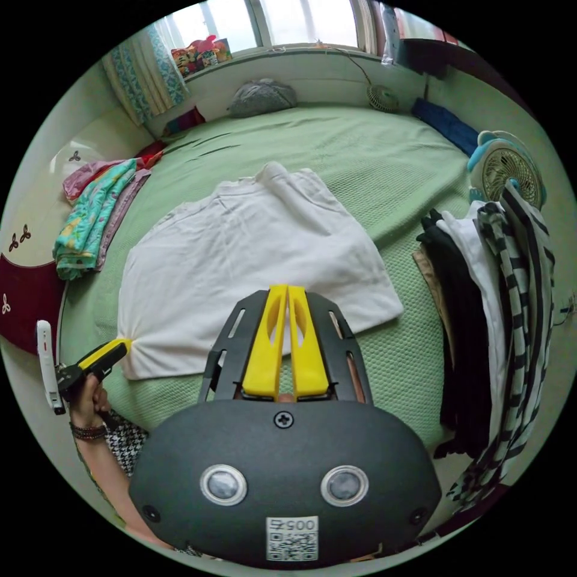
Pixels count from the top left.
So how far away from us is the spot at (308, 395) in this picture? Roughly 58 millimeters.
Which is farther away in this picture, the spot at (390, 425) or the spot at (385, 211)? The spot at (385, 211).
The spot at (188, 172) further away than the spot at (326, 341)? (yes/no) Yes.
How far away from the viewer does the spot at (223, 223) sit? Roughly 274 millimeters.
